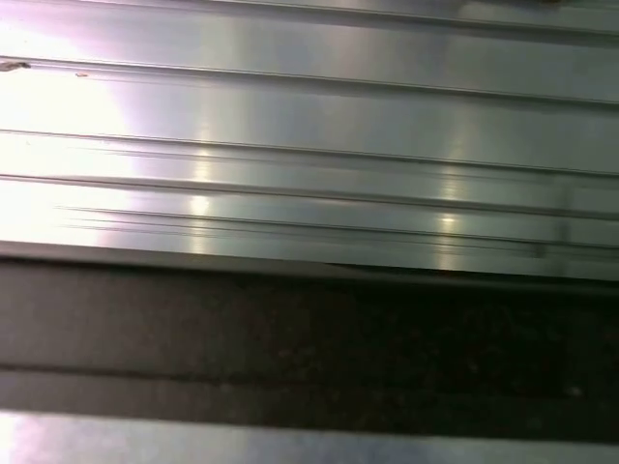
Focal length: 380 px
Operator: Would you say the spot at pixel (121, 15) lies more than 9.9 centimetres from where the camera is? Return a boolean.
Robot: true
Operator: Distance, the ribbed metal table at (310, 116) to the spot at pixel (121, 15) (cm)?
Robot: It's about 11.5 centimetres.
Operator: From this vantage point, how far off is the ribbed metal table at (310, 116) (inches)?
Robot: I'd say 8.4 inches.
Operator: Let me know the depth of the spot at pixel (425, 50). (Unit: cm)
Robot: Its depth is about 20.7 centimetres.
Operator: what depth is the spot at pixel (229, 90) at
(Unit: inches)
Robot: Around 8.2 inches.
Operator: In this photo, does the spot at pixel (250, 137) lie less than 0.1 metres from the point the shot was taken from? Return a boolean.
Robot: false
